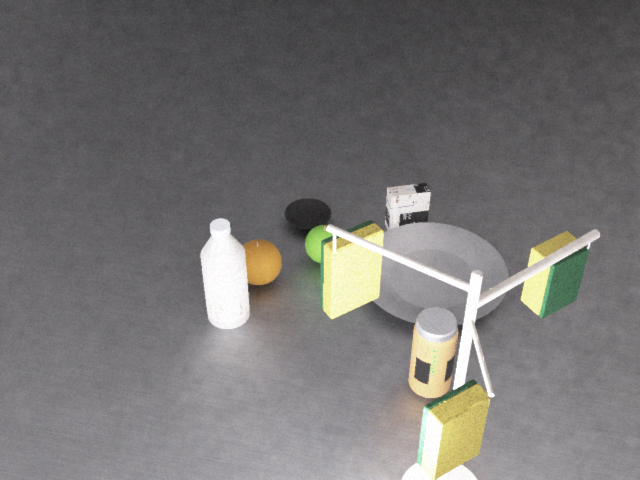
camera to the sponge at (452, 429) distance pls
0.89 metres
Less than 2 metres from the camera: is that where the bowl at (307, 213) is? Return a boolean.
true
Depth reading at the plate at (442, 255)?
1.56 metres
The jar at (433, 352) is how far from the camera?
1.26 metres
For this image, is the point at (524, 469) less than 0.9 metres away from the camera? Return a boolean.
false
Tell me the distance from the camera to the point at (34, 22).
2.19 metres
